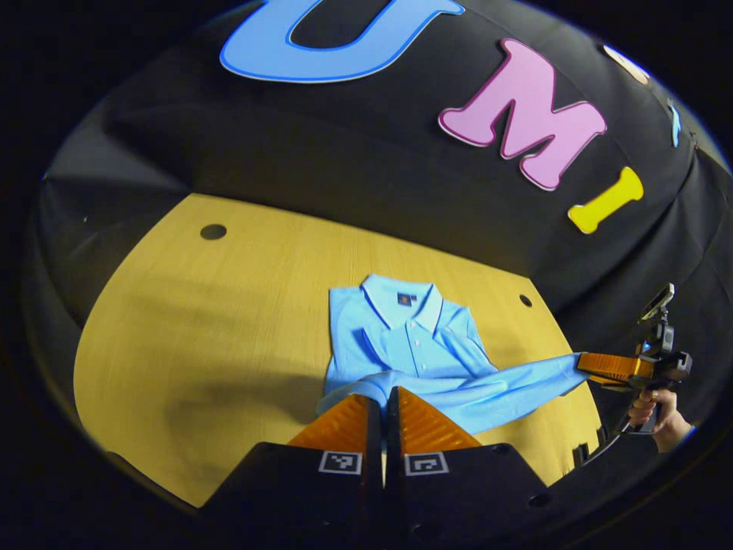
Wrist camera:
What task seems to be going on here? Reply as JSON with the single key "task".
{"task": "folding a shirt"}
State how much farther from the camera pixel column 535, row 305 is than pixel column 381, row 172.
240mm
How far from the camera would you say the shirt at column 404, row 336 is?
391mm
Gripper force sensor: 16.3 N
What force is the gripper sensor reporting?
The gripper force sensor reports 16.3 N.
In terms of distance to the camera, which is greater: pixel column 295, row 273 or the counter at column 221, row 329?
pixel column 295, row 273
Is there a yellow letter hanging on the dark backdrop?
Yes, there is a yellow letter on the dark backdrop.
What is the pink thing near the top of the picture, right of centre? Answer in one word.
Letter
